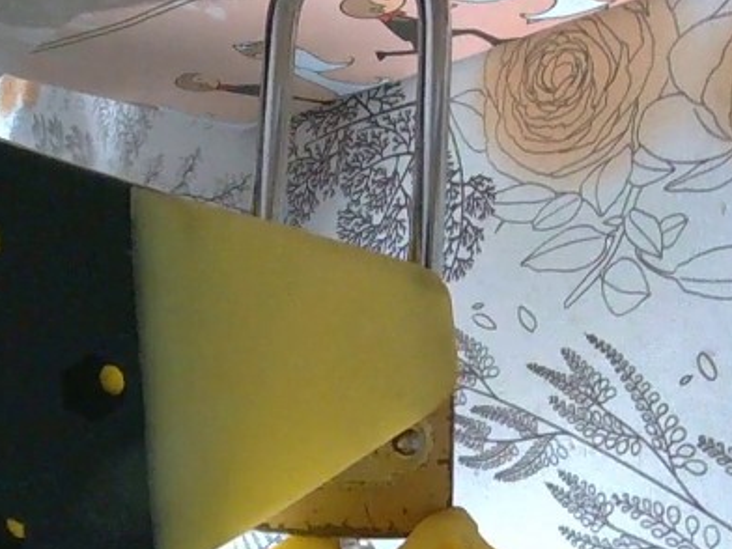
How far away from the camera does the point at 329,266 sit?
74mm

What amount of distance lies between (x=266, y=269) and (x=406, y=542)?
0.038 m

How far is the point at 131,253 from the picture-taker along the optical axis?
6.5cm

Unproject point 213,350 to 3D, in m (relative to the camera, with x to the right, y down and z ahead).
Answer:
(-0.014, 0.007, 0.067)

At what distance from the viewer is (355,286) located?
0.077 m

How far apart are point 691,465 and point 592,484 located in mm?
18

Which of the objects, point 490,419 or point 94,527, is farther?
point 490,419

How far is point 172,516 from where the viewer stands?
0.066m

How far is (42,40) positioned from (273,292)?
10.6 cm

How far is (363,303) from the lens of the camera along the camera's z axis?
0.077 meters

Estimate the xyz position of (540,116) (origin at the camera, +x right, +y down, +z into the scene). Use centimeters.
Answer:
(3.3, -3.0, 14.1)

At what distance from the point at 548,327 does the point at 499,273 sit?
0.051 ft

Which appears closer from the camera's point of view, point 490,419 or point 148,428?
point 148,428

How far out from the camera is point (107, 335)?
65 mm

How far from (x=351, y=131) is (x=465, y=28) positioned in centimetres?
4.8

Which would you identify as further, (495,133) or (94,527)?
(495,133)

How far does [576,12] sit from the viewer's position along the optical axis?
0.439 feet

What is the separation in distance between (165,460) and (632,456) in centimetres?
8.7

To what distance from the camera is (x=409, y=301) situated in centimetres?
8.2

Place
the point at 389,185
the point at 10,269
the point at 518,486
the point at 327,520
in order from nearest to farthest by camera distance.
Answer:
the point at 10,269 → the point at 327,520 → the point at 518,486 → the point at 389,185

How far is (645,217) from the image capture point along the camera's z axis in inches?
4.90

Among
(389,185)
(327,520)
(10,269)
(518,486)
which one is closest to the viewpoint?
(10,269)

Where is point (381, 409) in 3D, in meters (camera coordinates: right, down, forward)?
(0.002, 0.015, 0.078)
